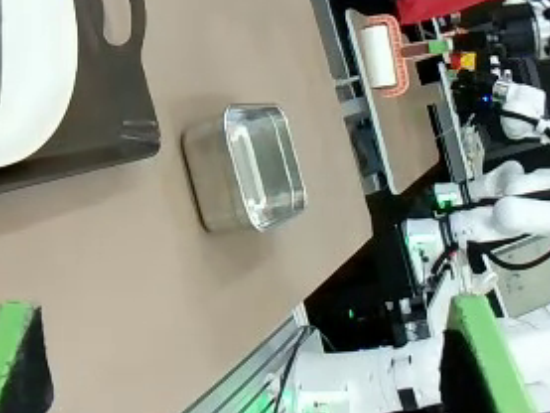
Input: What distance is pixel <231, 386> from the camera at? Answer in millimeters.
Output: 993 mm.
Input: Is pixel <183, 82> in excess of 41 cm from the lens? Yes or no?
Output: Yes.
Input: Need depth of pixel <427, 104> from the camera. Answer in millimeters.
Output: 3159 mm.
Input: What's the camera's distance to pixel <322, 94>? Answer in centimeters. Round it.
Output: 122 cm.
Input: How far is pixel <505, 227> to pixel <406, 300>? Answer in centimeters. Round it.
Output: 37 cm.
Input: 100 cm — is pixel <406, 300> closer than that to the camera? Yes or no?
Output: No.
